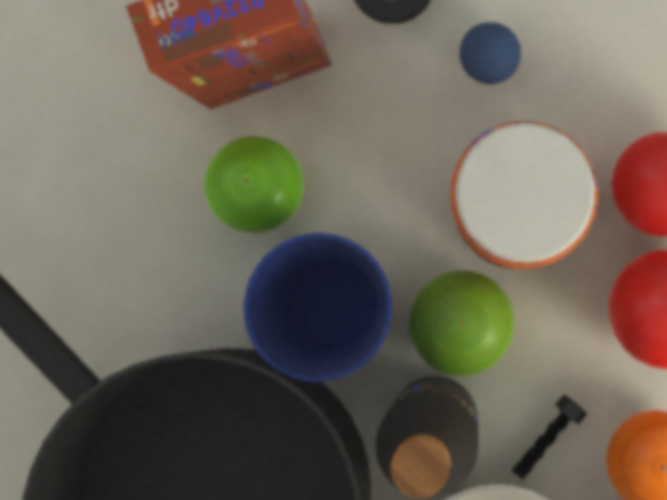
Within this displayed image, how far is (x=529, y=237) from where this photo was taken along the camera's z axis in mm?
764

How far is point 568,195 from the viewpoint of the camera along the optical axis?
2.499 feet

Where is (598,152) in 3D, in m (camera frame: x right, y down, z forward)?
(0.184, -0.067, 0.903)

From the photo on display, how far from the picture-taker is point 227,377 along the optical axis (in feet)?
3.029

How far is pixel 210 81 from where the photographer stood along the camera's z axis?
84.2 centimetres

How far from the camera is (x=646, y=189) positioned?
838mm

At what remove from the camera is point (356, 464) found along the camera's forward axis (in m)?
0.830

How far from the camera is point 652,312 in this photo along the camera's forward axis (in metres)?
0.827

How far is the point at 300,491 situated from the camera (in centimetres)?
91.6

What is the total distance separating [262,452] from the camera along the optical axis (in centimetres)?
92.0
